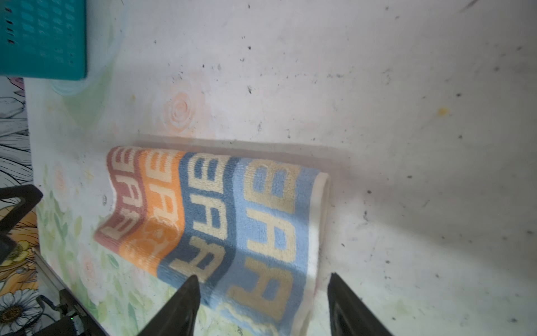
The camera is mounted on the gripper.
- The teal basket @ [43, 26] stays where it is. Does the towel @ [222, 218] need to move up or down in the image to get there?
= up
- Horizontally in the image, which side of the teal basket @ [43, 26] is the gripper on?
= right
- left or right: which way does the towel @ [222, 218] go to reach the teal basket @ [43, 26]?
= left
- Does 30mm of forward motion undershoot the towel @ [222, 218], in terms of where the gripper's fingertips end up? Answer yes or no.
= Yes.
